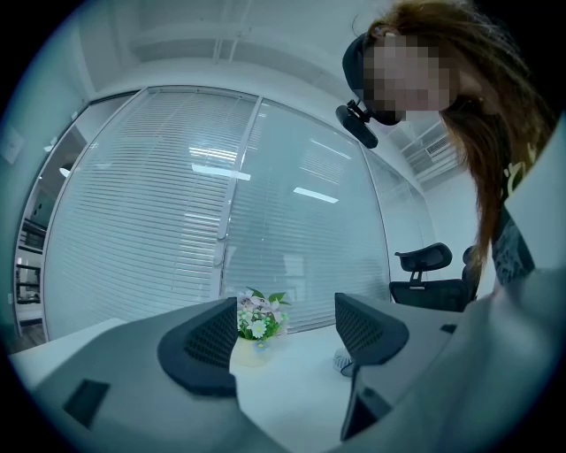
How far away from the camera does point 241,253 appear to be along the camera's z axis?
0.497 metres

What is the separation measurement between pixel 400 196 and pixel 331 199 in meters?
1.205

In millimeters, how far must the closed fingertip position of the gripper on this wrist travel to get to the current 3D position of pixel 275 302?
286

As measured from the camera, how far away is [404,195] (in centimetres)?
135.8

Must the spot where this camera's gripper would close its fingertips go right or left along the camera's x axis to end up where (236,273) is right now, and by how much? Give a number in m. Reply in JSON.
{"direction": "left", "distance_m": 0.187}

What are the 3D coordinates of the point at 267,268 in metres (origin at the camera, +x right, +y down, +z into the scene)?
(-0.068, 0.166, 0.519)

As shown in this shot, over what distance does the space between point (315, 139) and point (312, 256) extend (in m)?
0.873

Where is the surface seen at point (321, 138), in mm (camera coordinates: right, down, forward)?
(300, -720, 943)

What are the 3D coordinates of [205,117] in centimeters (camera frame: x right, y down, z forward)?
(-48.9, -68.5, 61.5)

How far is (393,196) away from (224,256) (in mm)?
1619

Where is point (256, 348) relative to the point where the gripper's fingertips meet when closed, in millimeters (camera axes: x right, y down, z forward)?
(-71, 226, 131)

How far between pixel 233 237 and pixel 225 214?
98mm

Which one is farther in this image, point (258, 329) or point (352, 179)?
point (352, 179)

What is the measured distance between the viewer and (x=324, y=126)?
103.6 cm

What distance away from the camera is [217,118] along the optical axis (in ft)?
2.118

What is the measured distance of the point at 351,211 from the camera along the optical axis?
0.805m

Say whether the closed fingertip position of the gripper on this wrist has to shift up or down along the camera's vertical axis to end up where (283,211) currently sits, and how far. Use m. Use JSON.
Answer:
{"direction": "up", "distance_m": 0.125}

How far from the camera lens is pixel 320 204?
0.721 meters

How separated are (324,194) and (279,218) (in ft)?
1.106

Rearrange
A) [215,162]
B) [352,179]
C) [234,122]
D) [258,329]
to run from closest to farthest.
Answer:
[258,329] → [215,162] → [234,122] → [352,179]

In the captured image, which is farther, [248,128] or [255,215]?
[248,128]

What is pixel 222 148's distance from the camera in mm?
593

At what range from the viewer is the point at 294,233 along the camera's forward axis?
0.612m

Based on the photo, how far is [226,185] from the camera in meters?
0.544

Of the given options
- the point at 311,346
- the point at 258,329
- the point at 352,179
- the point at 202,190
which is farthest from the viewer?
the point at 352,179

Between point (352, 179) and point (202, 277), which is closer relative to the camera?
point (202, 277)

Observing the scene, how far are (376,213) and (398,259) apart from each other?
1.443ft
